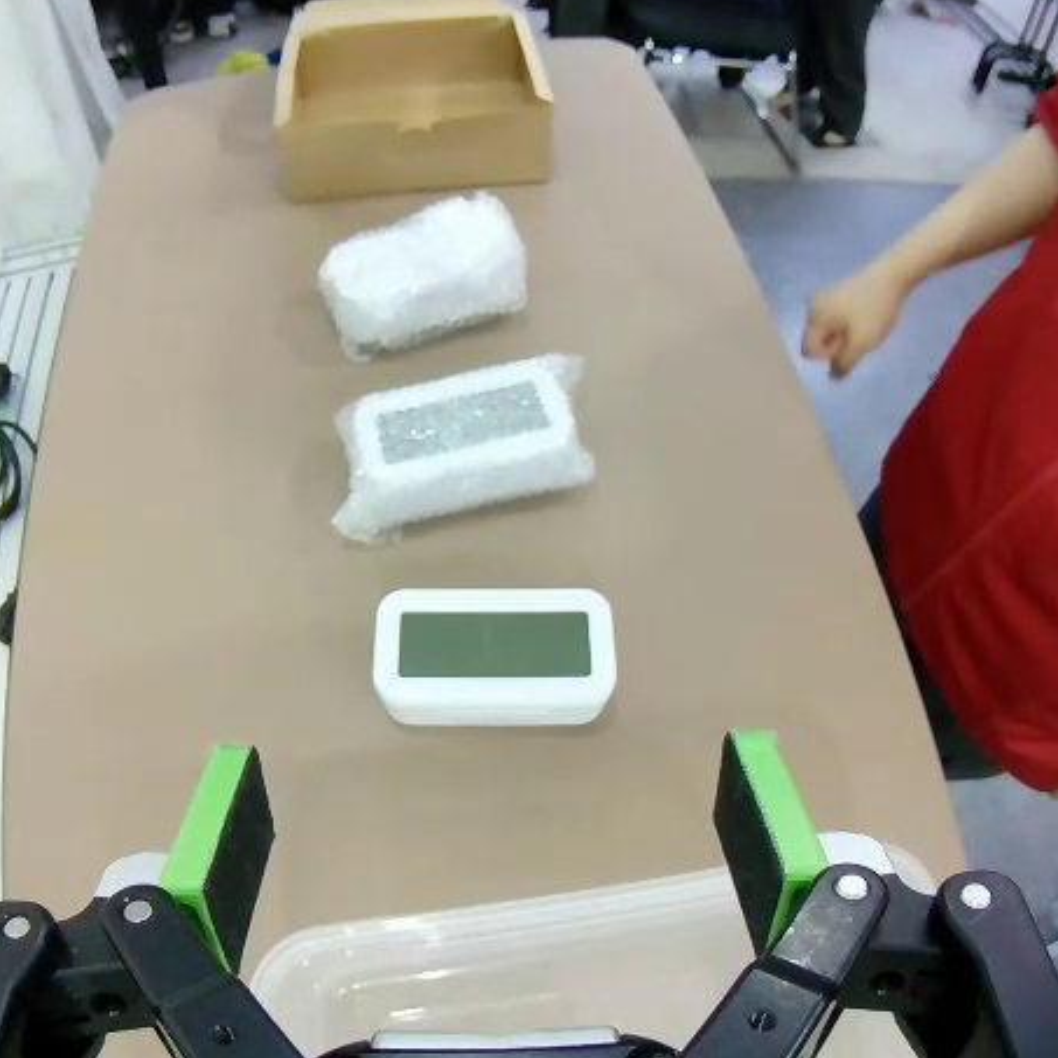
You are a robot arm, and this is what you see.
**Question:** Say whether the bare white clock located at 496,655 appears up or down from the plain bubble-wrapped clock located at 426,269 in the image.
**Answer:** down

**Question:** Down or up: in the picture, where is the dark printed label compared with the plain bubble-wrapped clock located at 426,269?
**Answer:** down

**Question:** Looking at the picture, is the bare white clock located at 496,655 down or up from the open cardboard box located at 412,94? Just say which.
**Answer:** down

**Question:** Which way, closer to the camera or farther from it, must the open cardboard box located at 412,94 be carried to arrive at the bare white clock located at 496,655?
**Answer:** closer

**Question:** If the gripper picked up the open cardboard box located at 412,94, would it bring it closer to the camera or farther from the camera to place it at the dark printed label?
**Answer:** closer

